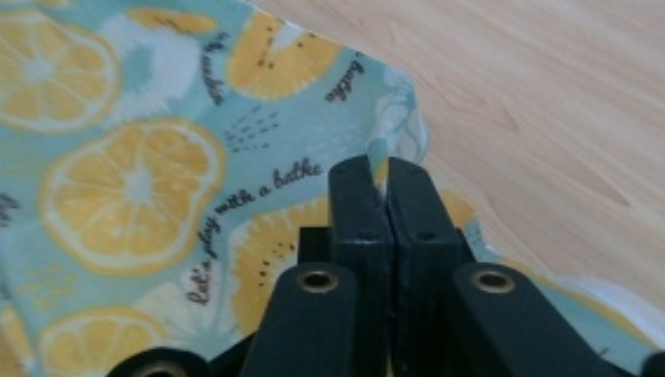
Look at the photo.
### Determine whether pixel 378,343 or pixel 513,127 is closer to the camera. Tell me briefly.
Pixel 378,343, I think.

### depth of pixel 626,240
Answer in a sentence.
It's 26.3 cm away.

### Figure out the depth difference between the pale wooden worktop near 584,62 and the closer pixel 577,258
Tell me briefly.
Looks like 6.7 cm.

